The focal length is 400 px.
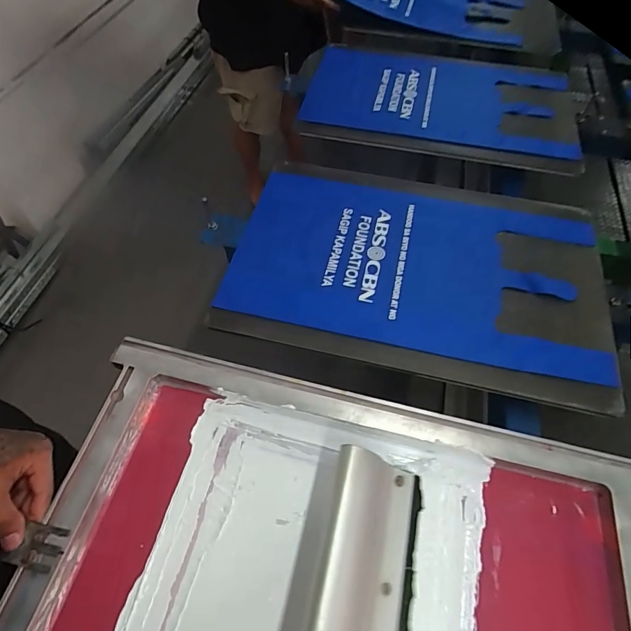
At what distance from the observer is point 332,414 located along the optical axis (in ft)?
1.632

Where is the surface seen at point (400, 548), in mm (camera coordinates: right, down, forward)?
(89, 245, 423)

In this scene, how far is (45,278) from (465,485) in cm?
166.3

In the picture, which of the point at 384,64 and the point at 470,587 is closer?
the point at 470,587

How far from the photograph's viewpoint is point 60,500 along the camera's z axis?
426mm

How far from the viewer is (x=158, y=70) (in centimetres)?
209.0

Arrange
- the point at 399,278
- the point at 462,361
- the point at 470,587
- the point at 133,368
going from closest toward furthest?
1. the point at 470,587
2. the point at 133,368
3. the point at 462,361
4. the point at 399,278

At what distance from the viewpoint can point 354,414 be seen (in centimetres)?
50.0

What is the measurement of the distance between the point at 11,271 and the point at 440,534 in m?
1.632

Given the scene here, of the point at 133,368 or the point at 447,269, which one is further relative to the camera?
the point at 447,269

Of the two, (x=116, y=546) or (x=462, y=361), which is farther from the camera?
(x=116, y=546)

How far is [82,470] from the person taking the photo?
1.462ft

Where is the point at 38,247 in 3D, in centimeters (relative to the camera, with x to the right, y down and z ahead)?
(-103.7, -25.4, 150.5)

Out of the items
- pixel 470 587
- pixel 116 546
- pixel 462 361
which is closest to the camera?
pixel 470 587

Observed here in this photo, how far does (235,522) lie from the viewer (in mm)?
450

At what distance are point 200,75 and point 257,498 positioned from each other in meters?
2.312

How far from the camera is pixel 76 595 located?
84.8cm

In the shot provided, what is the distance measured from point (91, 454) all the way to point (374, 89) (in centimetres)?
96.2

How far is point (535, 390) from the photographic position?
559 millimetres

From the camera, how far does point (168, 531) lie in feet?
1.456

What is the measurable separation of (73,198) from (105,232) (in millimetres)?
173

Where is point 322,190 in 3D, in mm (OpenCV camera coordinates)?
(13, -239, 767)

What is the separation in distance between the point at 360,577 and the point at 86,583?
0.794 meters
